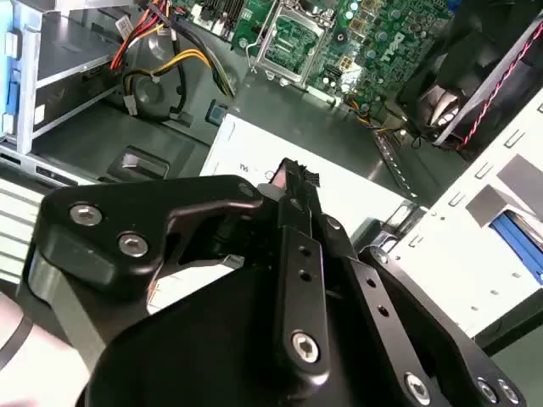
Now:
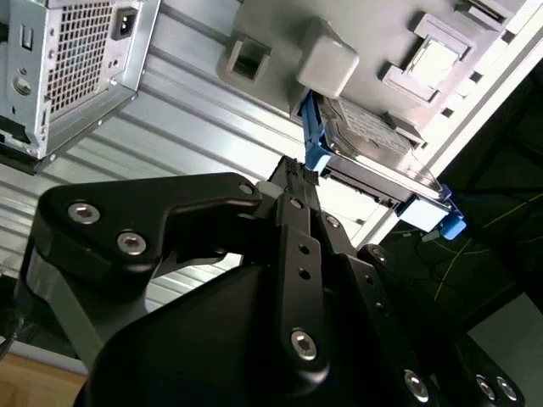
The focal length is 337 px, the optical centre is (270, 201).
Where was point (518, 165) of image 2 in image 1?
out of view
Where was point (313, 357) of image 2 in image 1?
on the gripper
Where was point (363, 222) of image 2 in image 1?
[499, 293]
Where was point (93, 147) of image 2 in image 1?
hidden
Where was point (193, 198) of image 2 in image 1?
on the gripper
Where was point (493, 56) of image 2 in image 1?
out of view
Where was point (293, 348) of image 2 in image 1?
on the gripper
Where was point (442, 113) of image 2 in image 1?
out of view
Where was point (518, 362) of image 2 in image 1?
out of view
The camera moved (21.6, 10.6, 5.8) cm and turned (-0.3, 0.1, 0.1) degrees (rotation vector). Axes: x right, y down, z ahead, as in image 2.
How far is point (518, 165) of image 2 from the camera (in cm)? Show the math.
Same point in image 1: out of view, so can't triangulate
Depth: about 122.0 cm
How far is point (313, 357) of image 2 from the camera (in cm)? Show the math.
Same point in image 1: it moves with the camera, so can't triangulate
Depth: about 6.3 cm
